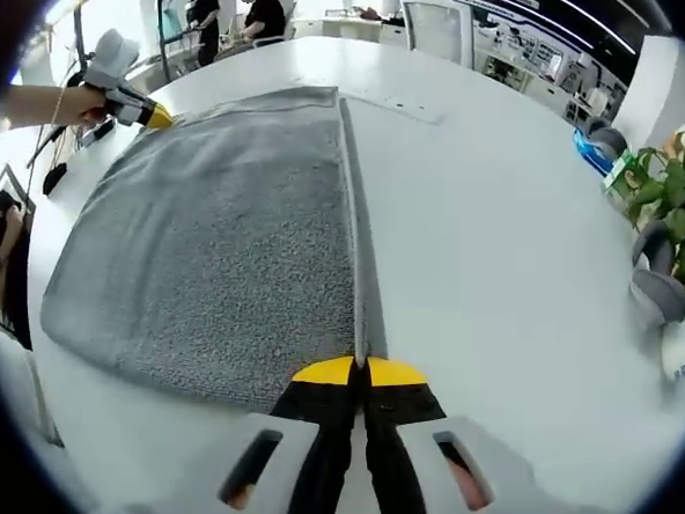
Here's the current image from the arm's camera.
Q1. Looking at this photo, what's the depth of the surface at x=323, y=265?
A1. 14.7 cm

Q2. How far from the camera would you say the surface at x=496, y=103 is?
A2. 36.8 cm

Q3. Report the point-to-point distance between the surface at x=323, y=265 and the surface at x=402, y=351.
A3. 6.8 cm

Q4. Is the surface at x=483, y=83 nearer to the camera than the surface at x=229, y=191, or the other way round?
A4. the surface at x=229, y=191

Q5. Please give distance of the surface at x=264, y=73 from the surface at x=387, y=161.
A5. 39.3 cm

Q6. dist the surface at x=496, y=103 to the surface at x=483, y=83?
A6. 17.1 cm

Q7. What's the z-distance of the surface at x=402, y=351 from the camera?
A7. 12.7 cm

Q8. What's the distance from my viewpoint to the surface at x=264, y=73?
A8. 38.2 cm

